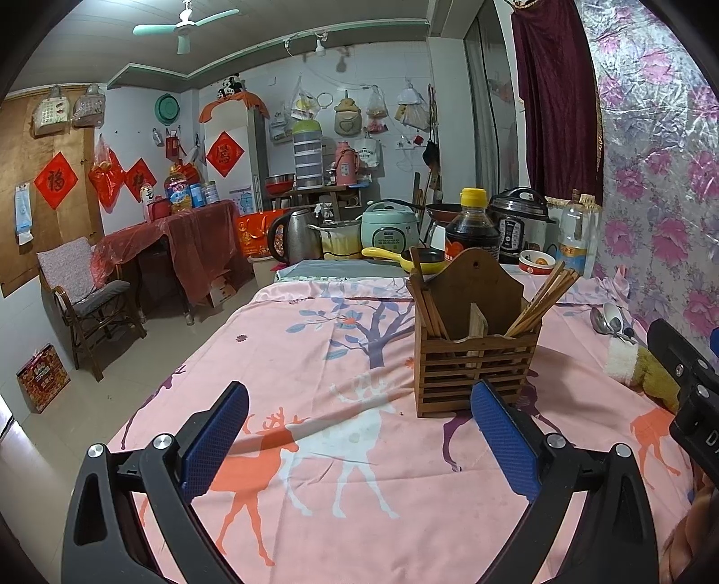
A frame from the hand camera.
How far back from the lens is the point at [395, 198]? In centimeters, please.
238.9 centimeters, roughly.
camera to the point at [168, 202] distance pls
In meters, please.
I'd estimate 1.326 meters.
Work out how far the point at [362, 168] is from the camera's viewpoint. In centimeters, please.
Around 218.2 centimeters.
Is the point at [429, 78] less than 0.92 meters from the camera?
No
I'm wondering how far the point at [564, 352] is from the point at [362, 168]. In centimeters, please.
They're about 222.0 centimeters apart.
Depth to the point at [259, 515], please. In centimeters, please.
21.0 centimeters from the camera.
